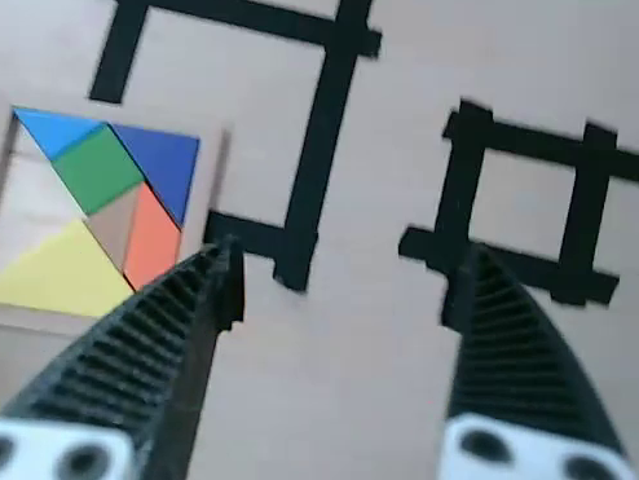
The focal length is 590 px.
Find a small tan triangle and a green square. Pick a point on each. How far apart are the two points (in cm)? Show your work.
Small tan triangle: at (111, 223), depth: about 29.5 cm
Green square: at (97, 170), depth: about 29.6 cm
Gap across the image: about 2.8 cm
Depth gap = 29.6 - 29.5 = 0.1 cm
Total distance = sqrt(gap across the image^2 + depth gap^2) = sqrt(2.8^2 + 0.1^2) = 2.8 cm
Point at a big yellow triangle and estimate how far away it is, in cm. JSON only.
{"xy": [69, 274], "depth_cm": 29.4}
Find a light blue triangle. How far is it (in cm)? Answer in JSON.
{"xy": [53, 131], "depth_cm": 29.9}
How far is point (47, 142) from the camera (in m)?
0.299
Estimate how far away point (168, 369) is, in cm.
8.9
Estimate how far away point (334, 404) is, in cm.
30.5
